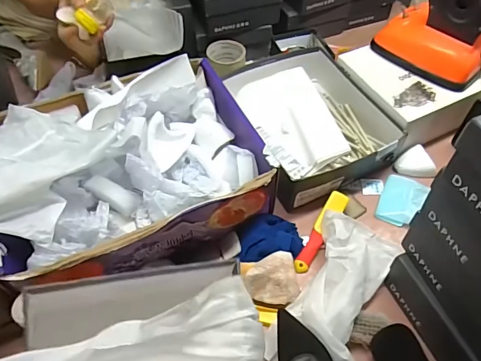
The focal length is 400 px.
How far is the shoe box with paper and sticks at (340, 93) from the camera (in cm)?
81.7
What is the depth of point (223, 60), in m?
0.875
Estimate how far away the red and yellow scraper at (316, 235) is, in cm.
70.2
